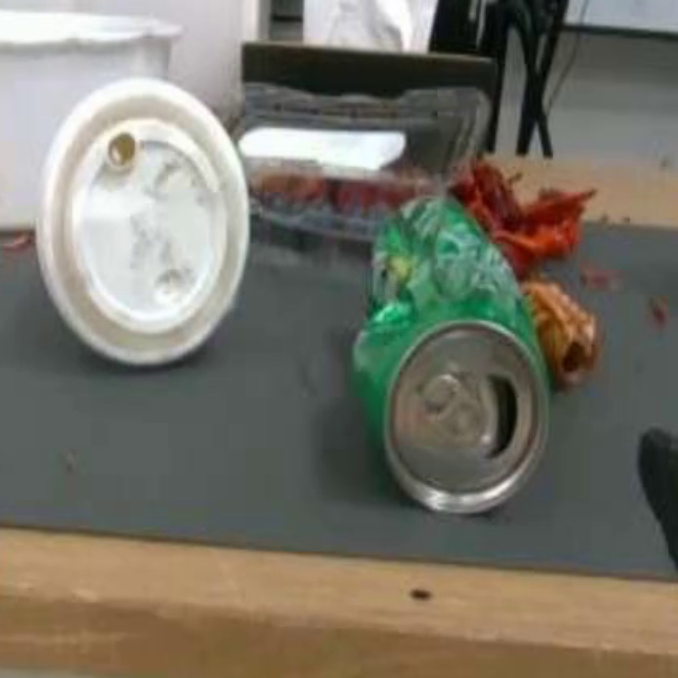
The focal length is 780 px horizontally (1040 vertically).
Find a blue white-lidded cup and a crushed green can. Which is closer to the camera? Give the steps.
Blue white-lidded cup: at (143, 218), depth ≈ 32.5 cm
Crushed green can: at (444, 369), depth ≈ 25.5 cm
Depths: 25.5 < 32.5
Answer: crushed green can
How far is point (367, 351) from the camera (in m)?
0.288
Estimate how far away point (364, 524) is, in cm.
26.1
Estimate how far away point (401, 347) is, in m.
0.259
